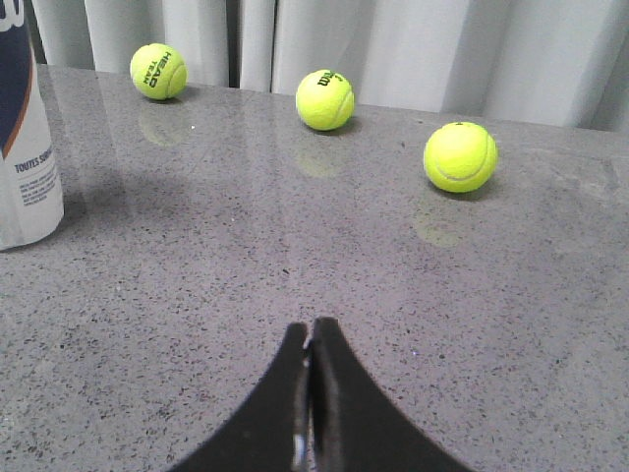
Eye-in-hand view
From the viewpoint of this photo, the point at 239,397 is twenty-seven centimetres away.
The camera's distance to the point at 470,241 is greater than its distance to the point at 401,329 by nine centimetres.
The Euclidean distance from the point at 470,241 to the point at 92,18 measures fifty-seven centimetres.
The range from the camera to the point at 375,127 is sixty centimetres.
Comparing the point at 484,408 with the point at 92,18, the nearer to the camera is the point at 484,408.
